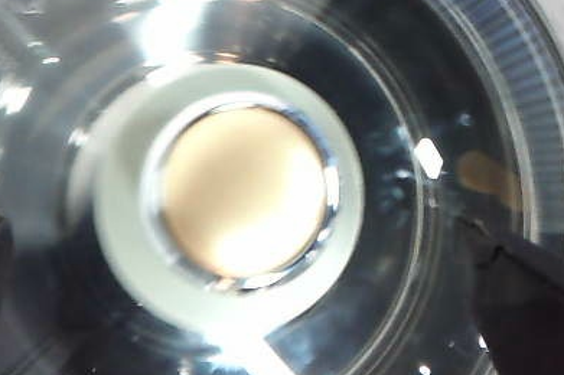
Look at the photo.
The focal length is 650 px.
### By how much should the gripper move forward to bring its tips level with the lid @ column 234, row 72 in centimetres? Roughly is fine. Just the number.
5

### From the gripper's perspective, how far above or below its aim is the lid @ column 234, row 72 in centimetres? Roughly is fine. Just the number. Use signs: + is down.
-2

